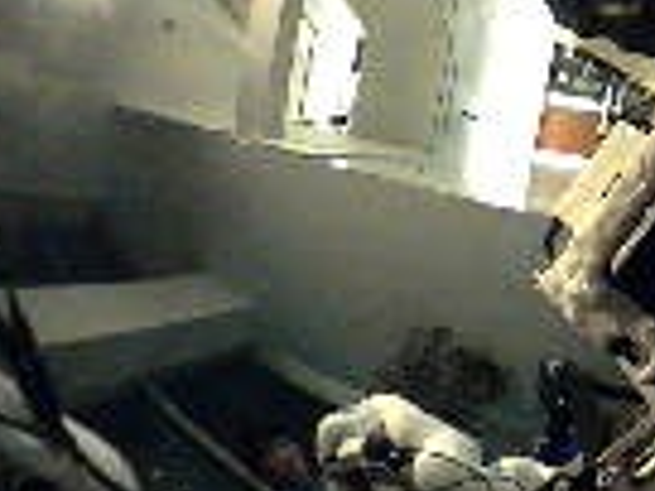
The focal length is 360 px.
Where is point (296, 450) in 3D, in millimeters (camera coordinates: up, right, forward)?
(-648, -145, 1173)

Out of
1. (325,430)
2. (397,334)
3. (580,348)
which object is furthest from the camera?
(397,334)

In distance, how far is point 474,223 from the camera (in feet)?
7.247

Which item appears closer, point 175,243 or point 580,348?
point 580,348

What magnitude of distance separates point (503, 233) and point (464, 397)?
1261mm

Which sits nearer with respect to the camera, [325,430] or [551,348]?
[325,430]

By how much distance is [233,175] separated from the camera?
323.5cm

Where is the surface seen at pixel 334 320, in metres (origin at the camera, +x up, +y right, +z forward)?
(-0.571, 0.037, 2.945)

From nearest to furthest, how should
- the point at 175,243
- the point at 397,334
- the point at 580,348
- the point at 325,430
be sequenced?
the point at 325,430, the point at 580,348, the point at 397,334, the point at 175,243

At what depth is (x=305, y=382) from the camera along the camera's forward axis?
319.3cm

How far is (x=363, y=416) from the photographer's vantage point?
2.197 feet

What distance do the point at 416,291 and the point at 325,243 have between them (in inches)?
30.27

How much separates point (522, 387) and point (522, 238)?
1.086m

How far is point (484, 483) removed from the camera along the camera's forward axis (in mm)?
485

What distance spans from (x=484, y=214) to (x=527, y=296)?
0.613 metres

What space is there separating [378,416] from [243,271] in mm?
2816

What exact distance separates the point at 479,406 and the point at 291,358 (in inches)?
63.06

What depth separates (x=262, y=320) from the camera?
3.372 metres

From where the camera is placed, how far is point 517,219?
205.5 centimetres

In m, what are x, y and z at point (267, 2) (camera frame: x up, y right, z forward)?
(1.977, -0.677, 2.828)

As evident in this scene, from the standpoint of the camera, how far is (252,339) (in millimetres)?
3502

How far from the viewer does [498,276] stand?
86.31 inches
